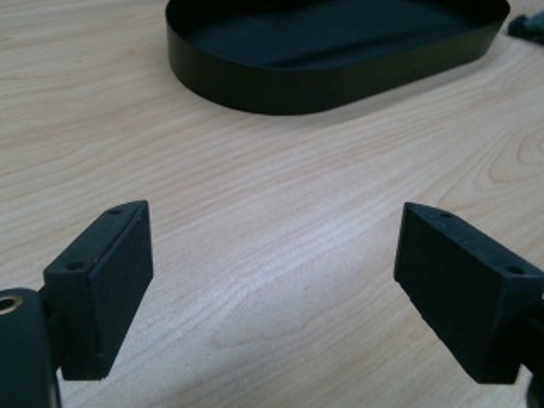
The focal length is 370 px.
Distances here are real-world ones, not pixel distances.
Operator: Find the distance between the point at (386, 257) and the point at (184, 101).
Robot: 15.2 centimetres
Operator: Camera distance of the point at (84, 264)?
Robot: 6.6 centimetres
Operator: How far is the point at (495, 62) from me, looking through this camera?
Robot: 31.4 centimetres
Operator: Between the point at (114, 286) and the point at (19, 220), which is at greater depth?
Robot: the point at (19, 220)
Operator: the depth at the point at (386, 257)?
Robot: 16.9 centimetres
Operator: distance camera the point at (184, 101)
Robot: 23.1 centimetres
